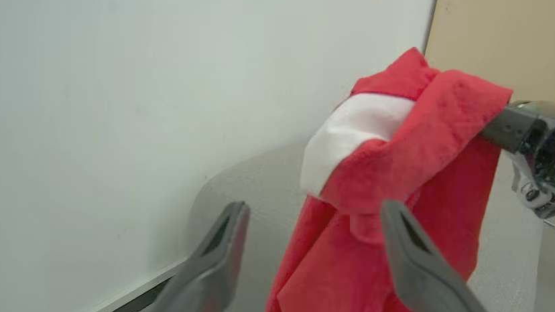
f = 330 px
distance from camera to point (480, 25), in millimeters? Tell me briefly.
In camera coordinates, point (480, 25) has a depth of 1360 millimeters.
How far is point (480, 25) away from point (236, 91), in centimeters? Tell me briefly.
The 3D distance between point (480, 25) and point (236, 91) comes to 120.1 centimeters.
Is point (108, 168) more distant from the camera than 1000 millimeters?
nope
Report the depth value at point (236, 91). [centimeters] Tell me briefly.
From the viewpoint of this photo, point (236, 91) is 77.4 centimeters away.
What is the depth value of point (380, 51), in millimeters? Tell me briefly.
From the lens, point (380, 51) is about 1269 millimeters away.
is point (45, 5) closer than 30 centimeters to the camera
nope
